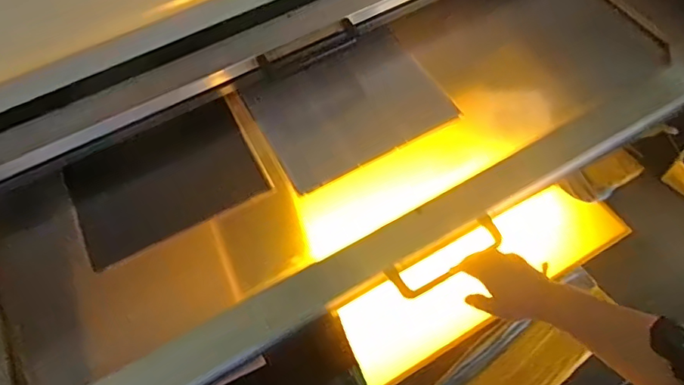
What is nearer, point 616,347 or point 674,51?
point 616,347

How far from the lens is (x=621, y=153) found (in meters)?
1.04

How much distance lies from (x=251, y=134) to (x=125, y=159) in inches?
10.18

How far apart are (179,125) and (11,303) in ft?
1.38

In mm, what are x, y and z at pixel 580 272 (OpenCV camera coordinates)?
(449, 151, 933)

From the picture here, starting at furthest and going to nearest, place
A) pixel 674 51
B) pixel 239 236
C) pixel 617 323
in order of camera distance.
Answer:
1. pixel 674 51
2. pixel 239 236
3. pixel 617 323

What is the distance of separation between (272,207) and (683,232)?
3.735 ft

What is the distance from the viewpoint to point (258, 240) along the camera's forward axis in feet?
3.10

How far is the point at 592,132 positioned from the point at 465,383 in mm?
647

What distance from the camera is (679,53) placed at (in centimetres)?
104.2

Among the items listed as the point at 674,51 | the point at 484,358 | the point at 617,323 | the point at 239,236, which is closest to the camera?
the point at 617,323

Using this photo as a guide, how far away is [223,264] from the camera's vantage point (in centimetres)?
94.4

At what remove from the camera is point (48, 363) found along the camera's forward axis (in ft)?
2.67

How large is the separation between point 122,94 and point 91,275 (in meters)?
0.36

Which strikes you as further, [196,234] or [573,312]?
[196,234]

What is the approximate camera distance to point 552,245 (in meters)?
1.08

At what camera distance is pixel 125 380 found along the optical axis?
83.1 cm

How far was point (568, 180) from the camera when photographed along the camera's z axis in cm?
105.6

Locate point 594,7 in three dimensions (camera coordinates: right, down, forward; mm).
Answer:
(590, -433, 1146)

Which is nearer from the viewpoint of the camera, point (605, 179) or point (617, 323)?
point (617, 323)

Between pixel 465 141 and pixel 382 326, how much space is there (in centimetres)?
50.9

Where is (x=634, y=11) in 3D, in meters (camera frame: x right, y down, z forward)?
(0.637, -0.394, 1.063)

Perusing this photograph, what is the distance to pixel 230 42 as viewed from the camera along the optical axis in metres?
1.05
